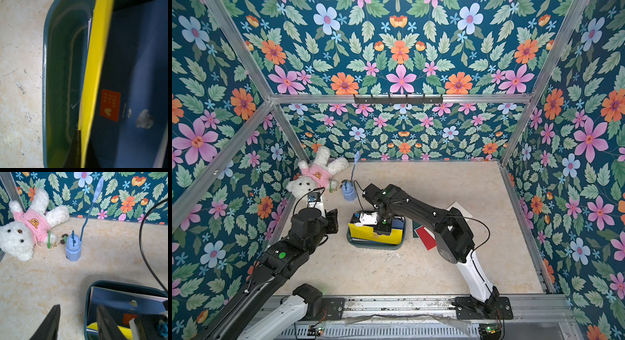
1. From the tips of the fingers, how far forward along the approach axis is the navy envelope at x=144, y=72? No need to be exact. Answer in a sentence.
The approach depth from the fingertips to the navy envelope at x=144, y=72 is about 31 millimeters.
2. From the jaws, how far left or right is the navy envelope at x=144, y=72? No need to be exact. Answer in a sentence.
The lateral offset of the navy envelope at x=144, y=72 from the gripper fingertips is 69 millimeters right.
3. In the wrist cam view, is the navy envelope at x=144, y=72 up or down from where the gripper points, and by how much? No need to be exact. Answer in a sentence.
In the wrist camera image, the vertical offset of the navy envelope at x=144, y=72 from the gripper's pointing line is 52 millimeters up.
